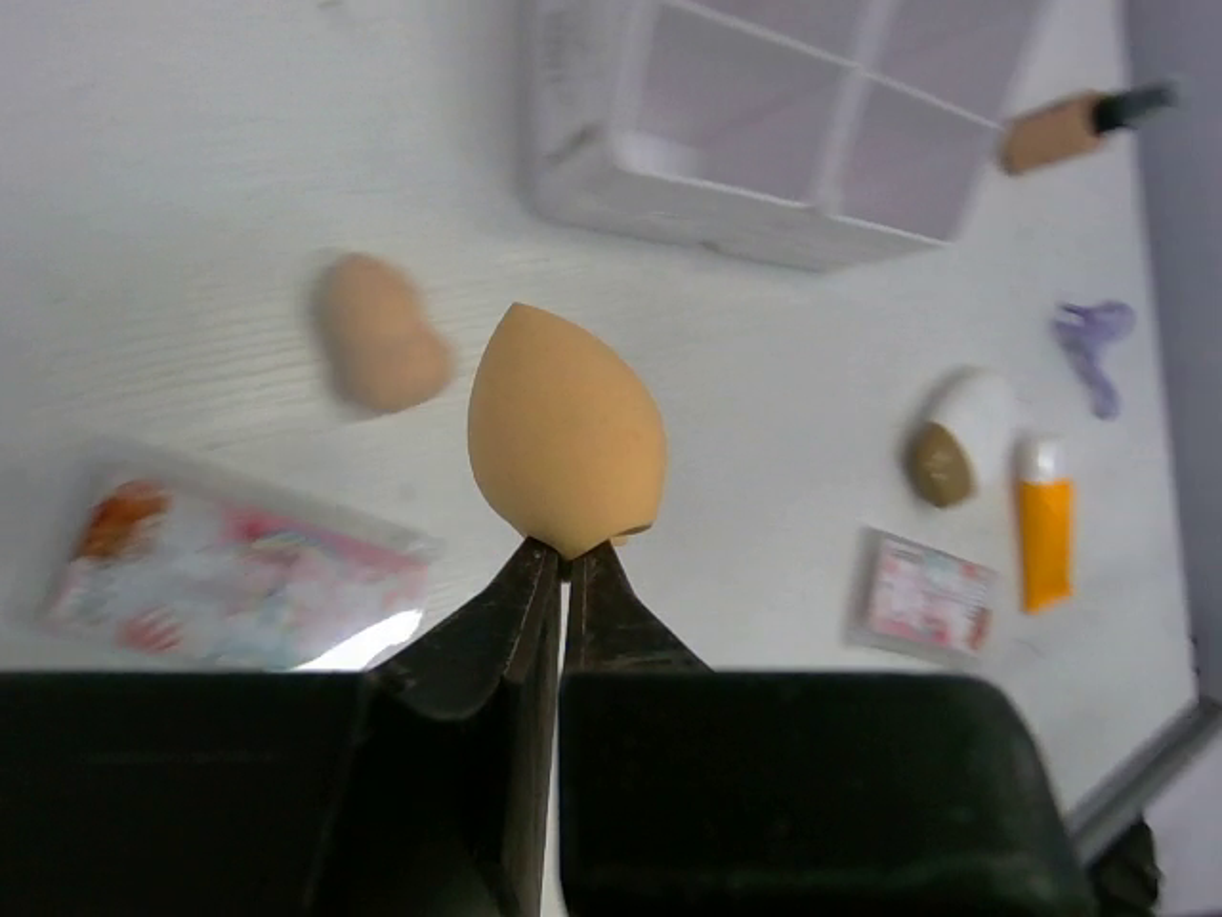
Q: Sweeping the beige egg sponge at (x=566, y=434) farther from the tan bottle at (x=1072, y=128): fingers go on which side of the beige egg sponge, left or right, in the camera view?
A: right
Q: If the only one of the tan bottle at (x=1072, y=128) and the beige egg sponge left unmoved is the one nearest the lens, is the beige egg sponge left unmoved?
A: yes
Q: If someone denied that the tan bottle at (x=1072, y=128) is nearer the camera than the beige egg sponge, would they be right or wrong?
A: right
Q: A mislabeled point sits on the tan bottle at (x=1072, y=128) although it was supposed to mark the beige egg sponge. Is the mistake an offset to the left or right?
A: right
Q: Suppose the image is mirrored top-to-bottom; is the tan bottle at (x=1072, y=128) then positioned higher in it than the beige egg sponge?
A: no
